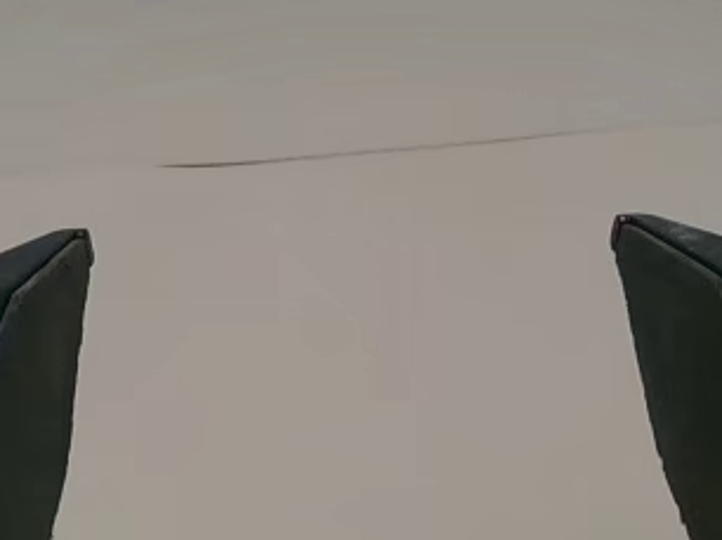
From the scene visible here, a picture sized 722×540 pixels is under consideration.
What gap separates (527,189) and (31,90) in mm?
314

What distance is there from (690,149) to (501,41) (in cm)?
16.9

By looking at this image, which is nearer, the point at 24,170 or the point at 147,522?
the point at 147,522

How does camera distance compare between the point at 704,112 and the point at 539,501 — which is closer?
the point at 539,501

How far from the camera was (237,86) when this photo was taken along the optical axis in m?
0.53

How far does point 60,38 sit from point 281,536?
0.48 metres

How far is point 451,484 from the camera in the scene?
0.26 meters

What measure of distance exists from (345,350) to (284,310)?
0.03m

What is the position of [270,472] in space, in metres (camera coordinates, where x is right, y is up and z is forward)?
(-0.026, -0.058, 0.268)

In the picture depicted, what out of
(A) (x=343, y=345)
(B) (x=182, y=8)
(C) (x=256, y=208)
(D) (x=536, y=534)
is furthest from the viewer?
(B) (x=182, y=8)

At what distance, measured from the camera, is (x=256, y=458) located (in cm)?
27.2

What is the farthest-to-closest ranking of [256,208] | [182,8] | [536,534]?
[182,8] → [256,208] → [536,534]

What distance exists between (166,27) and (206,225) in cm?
29.1

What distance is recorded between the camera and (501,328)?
12.56 inches

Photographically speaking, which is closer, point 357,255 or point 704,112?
point 357,255

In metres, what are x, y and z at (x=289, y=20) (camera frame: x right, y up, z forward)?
(-0.049, 0.170, 0.624)

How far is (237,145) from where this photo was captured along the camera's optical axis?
1.501 ft

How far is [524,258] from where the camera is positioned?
35.5 centimetres

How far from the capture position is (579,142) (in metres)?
0.43

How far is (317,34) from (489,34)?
110 mm

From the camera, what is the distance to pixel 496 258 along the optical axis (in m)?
0.36

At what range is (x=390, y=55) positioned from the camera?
549mm

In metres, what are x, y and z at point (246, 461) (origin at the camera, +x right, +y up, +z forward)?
(-0.033, -0.055, 0.272)
